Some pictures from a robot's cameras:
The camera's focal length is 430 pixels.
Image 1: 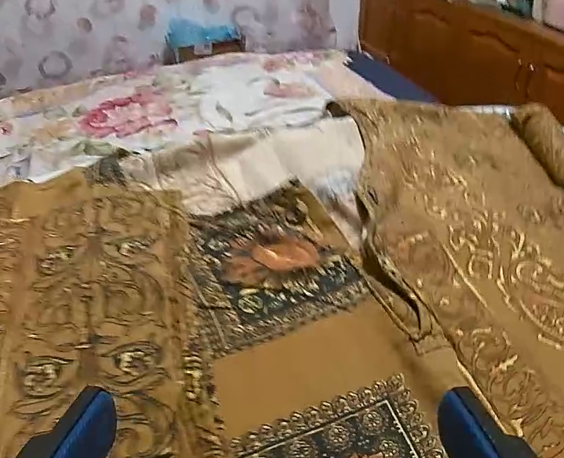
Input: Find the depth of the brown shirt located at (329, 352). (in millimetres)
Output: About 174 mm from the camera.
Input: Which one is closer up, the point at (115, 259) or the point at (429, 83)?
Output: Pretty sure it's the point at (115, 259).
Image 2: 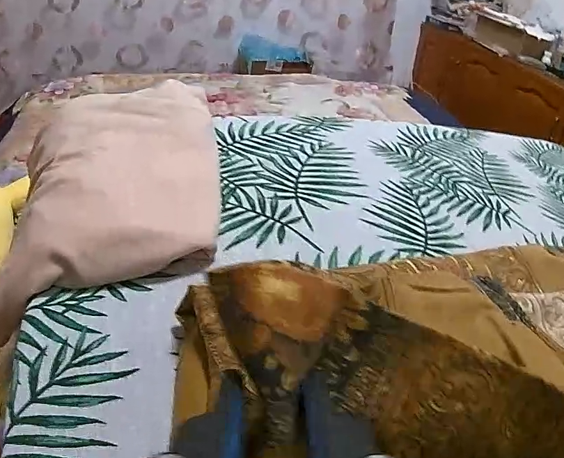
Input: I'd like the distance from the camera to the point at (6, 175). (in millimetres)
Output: 669 mm or so.
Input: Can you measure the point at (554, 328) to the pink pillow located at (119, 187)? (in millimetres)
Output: It's about 262 mm.
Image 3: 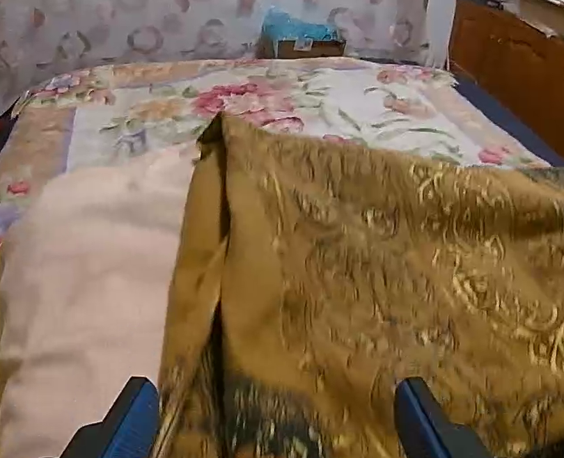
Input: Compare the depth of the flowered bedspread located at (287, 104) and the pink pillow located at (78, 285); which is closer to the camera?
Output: The pink pillow is nearer.
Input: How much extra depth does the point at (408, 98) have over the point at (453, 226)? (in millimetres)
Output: 922 mm behind.
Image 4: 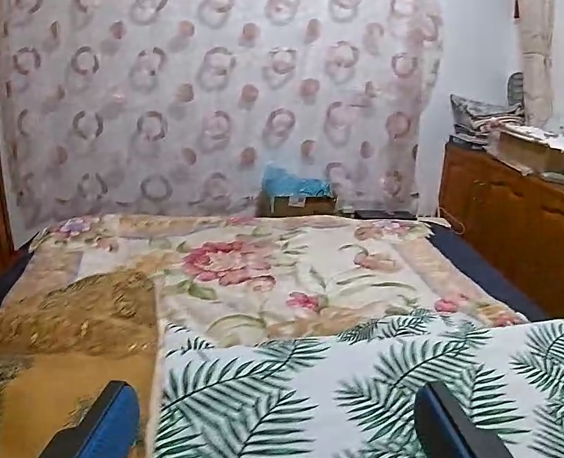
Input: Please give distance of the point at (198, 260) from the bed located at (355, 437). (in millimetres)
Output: ~940 mm
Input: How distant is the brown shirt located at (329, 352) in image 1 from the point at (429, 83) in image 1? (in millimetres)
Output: About 1869 mm apart.
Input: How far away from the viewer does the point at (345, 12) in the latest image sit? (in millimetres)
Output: Around 1931 mm.
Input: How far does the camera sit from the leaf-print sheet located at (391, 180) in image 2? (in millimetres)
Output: 352 mm.
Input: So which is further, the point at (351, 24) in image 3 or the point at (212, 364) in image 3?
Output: That would be the point at (351, 24) in image 3.
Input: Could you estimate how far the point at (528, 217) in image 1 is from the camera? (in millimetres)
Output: It's roughly 252 mm from the lens.
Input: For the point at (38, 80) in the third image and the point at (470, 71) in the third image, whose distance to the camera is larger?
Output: The farther one is the point at (470, 71) in the third image.
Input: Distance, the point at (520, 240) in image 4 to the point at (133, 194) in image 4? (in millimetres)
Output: ~1806 mm
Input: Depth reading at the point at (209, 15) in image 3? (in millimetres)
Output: Looks like 1713 mm.
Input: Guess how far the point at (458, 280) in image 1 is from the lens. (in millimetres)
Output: Somewhere near 205 mm.
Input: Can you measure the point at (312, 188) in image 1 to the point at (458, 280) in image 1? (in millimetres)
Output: About 103 mm.
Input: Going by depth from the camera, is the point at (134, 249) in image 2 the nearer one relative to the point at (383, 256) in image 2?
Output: yes
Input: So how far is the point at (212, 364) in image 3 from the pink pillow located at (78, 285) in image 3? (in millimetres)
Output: Looks like 70 mm.
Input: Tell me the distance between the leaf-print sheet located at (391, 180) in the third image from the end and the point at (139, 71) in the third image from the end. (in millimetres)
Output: approx 1901 mm
